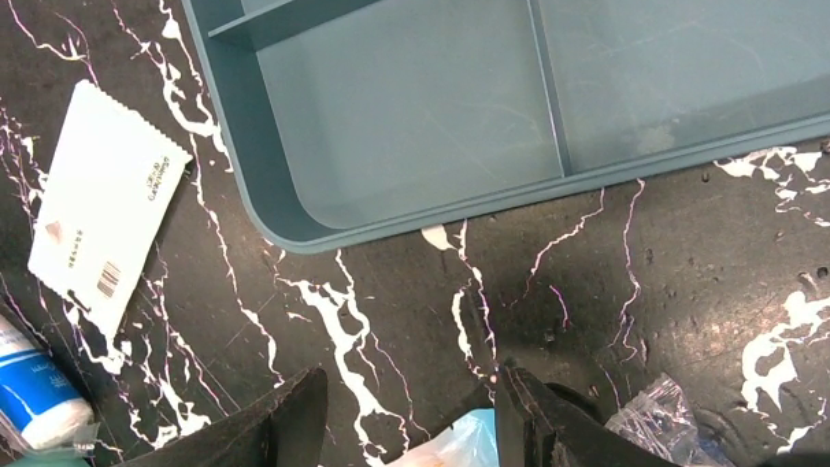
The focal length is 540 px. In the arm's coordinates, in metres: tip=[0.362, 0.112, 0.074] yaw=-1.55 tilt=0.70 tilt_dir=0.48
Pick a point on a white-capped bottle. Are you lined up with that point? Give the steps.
White-capped bottle: pixel (44, 410)
Spot straight below the gripper: (468, 322)
Offset right in the picture ≈ -0.200 m
Offset up in the picture ≈ -0.057 m
Picture right, in the arm's axes = (cos(yaw), sin(yaw)) = (cos(-1.55), sin(-1.55)) = (0.021, -1.000)
Picture up, in the arm's axes = (-sin(yaw), cos(yaw)) = (1.000, 0.021)
Move = offset right × picture right + offset up × picture up = -0.200 × (0.021, -1.000) + (-0.057) × (1.000, 0.021) = (-0.061, 0.199) m
Goal = tip + move = (0.362, 0.112) + (-0.061, 0.199) = (0.301, 0.311) m
Distance to move = √((-0.061)² + 0.199²) = 0.208 m
Lined up (within 0.02 m)? 0.208 ≥ 0.02, so no
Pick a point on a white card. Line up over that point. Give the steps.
White card: pixel (117, 170)
Spot straight below the gripper: (468, 322)
Offset right in the picture ≈ -0.155 m
Offset up in the picture ≈ 0.054 m
Picture right, in the arm's axes = (cos(yaw), sin(yaw)) = (cos(-1.55), sin(-1.55)) = (0.021, -1.000)
Picture up, in the arm's axes = (-sin(yaw), cos(yaw)) = (1.000, 0.021)
Move = offset right × picture right + offset up × picture up = -0.155 × (0.021, -1.000) + 0.054 × (1.000, 0.021) = (0.051, 0.156) m
Goal = tip + move = (0.362, 0.112) + (0.051, 0.156) = (0.413, 0.268) m
Distance to move = √(0.051² + 0.156²) = 0.164 m
Lined up before the move (within 0.02 m)? 0.164 ≥ 0.02, so no
